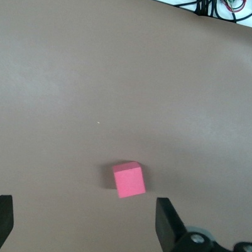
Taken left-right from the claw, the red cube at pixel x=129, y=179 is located 0.073 m right.
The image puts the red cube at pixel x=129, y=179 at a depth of 0.533 m.
